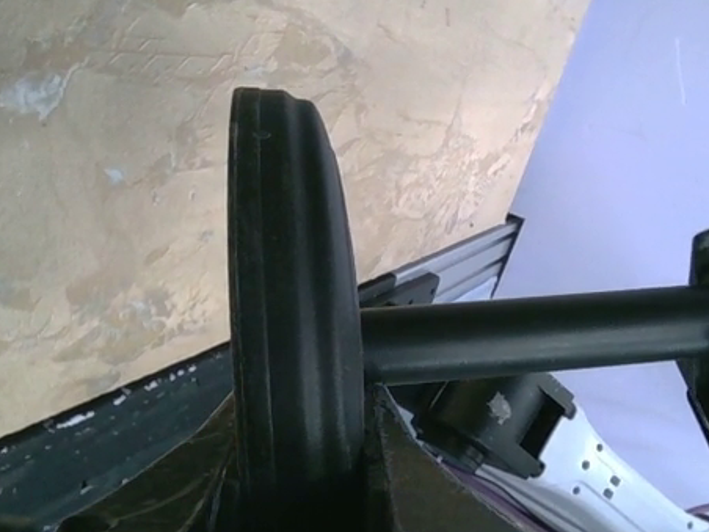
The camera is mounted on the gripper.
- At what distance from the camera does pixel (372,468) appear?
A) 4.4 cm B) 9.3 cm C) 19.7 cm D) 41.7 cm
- B
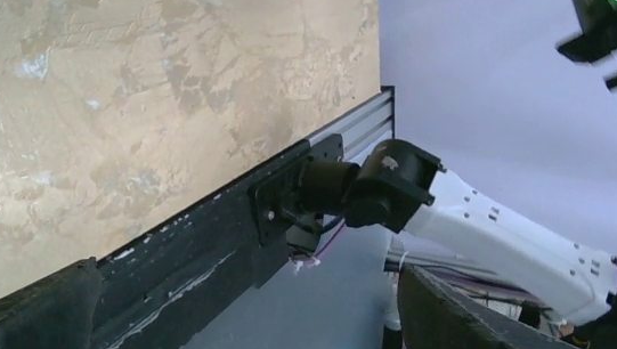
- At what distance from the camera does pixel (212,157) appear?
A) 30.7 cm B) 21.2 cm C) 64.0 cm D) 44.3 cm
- D
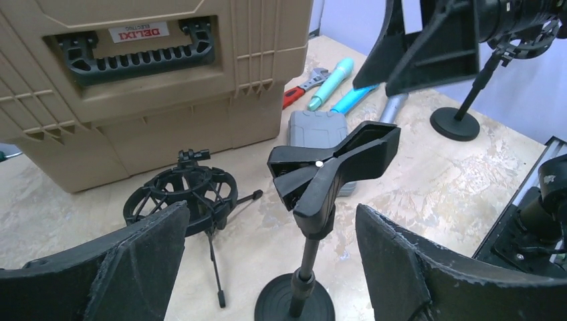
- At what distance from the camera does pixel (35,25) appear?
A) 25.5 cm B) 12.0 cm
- A
